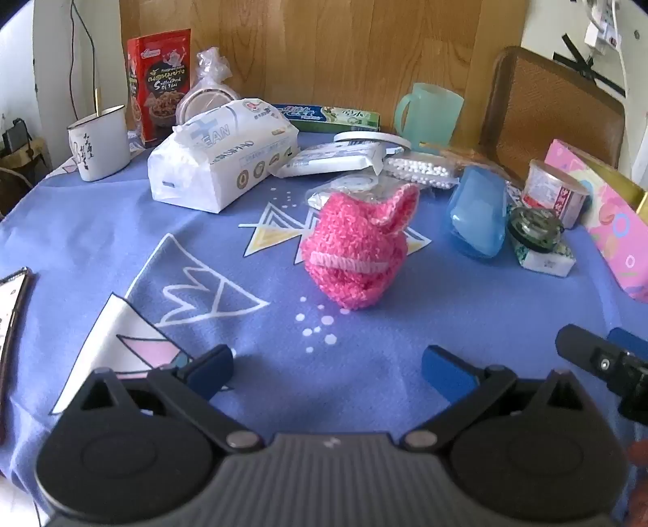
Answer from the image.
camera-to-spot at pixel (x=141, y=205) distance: 9 inches
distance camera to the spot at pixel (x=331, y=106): 19 inches
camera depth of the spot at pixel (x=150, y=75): 12 inches
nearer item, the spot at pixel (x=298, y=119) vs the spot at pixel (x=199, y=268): the spot at pixel (x=199, y=268)
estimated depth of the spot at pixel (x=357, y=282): 6 inches
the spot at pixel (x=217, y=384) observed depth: 5 inches
